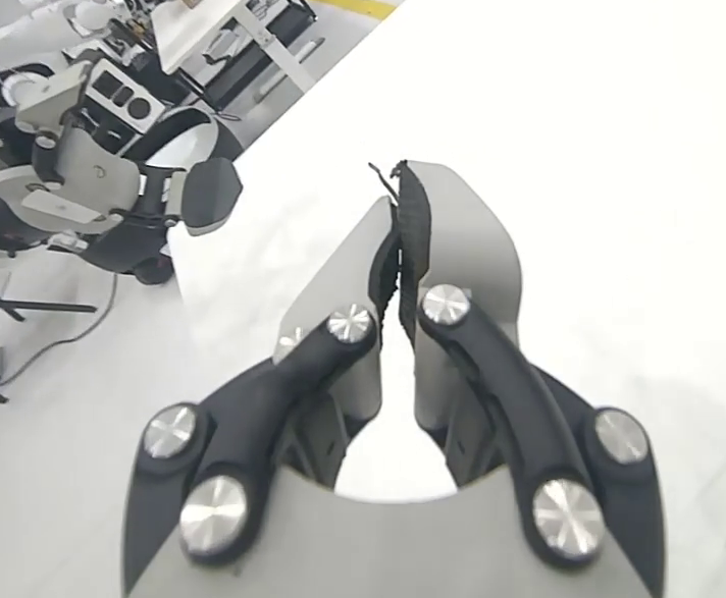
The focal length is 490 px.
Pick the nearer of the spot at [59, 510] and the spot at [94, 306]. Pretty sure it's the spot at [59, 510].
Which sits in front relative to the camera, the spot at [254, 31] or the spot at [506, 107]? That's the spot at [506, 107].
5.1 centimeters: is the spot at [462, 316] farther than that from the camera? yes
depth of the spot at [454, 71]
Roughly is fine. I'd estimate 43 centimeters.
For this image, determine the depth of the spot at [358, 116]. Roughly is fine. I'd estimate 49 centimeters.
